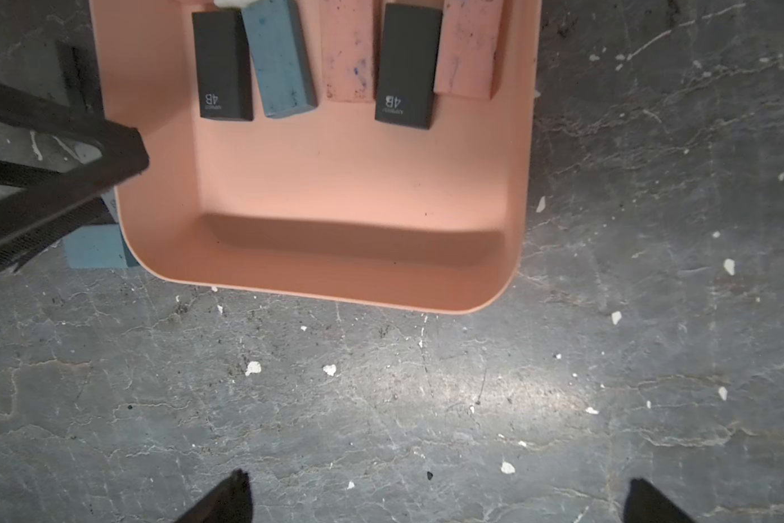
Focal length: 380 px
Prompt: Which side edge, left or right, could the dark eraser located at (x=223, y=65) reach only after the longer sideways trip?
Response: right

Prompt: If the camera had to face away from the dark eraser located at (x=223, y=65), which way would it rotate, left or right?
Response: right

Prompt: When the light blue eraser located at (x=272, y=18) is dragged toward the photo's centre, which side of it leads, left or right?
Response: right

